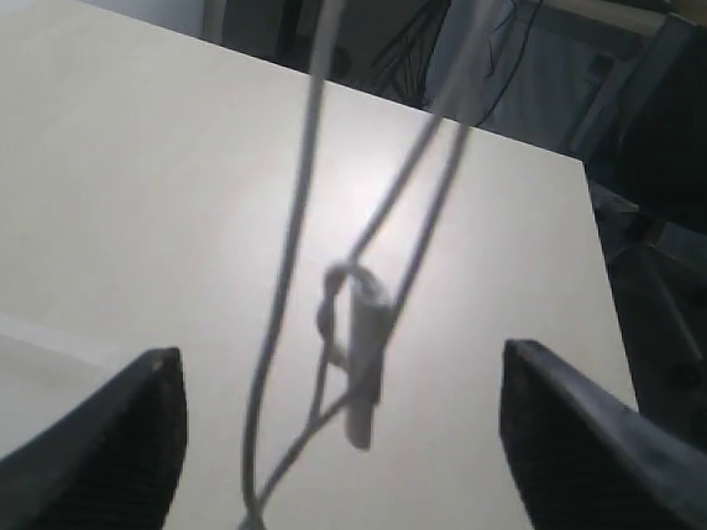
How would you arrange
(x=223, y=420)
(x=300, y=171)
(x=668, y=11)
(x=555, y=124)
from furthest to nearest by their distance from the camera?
1. (x=555, y=124)
2. (x=668, y=11)
3. (x=300, y=171)
4. (x=223, y=420)

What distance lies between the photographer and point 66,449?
8.1 cm

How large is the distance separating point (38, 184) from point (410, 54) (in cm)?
206.9

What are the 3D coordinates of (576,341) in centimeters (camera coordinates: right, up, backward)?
(18.2, -6.2, -51.2)

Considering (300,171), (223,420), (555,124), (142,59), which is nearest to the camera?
(223,420)

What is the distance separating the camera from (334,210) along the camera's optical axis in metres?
0.56

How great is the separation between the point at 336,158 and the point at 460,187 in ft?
0.44

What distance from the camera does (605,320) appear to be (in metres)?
0.54

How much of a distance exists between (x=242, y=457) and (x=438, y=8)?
2153mm

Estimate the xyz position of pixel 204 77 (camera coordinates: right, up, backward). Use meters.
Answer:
(-0.173, 0.218, -0.691)

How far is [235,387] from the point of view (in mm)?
399

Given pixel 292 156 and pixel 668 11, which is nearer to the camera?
pixel 292 156

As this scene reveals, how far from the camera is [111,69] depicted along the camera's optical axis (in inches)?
25.74

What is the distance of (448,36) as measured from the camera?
213.0cm

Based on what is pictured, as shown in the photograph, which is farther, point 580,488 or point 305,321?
point 305,321

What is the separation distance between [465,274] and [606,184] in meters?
1.11

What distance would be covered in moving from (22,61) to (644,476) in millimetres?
708

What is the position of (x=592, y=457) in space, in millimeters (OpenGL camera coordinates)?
(32, -26, -85)

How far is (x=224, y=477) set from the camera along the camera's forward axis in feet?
1.17

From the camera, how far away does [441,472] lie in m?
0.39

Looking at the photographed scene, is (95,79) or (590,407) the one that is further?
(95,79)

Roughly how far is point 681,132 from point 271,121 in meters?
1.02

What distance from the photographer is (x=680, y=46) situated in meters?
1.21
